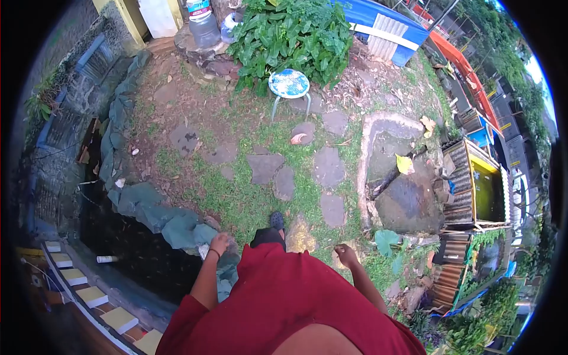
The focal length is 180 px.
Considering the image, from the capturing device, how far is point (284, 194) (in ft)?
5.127

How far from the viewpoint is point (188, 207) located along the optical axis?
1.434 metres

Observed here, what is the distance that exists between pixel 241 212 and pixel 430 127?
259.3 cm

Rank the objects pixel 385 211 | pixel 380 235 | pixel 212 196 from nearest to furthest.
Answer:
pixel 380 235 < pixel 212 196 < pixel 385 211

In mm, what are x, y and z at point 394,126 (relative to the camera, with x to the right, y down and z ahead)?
(1342, -694, 1893)

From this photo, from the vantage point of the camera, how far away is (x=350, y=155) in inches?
66.56

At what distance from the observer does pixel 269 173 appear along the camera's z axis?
1586mm

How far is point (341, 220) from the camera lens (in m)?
1.579

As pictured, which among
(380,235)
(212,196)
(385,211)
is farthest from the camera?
(385,211)

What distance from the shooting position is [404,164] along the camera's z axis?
1859mm

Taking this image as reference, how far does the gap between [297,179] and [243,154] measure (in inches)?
21.16

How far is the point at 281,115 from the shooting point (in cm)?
169.8

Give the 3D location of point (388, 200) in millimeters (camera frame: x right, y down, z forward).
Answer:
(1137, 206, 1808)

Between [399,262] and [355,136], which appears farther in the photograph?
[355,136]

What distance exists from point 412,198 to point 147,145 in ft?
10.133

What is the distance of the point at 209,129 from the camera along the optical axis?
5.316 ft

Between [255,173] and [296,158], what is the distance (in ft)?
1.283

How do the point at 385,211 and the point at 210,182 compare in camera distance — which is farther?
the point at 385,211

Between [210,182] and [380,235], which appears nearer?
[380,235]

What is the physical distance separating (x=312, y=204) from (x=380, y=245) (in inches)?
27.73

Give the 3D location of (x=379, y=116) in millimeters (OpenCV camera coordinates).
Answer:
(1048, -742, 1772)

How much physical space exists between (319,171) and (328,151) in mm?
219

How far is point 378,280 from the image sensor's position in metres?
1.632
